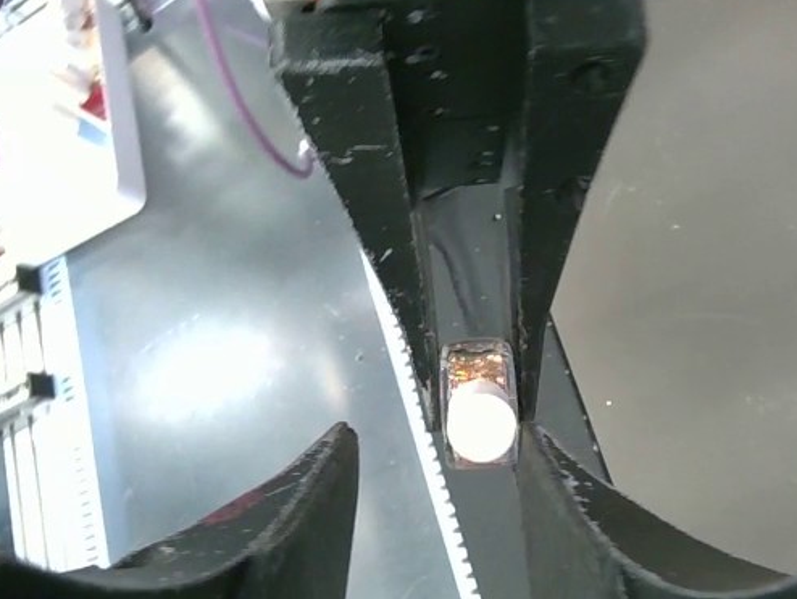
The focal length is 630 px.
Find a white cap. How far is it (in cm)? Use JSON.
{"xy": [481, 415], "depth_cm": 15.3}
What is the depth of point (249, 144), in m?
0.599
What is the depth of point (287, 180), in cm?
57.3
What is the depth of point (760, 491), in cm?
39.3
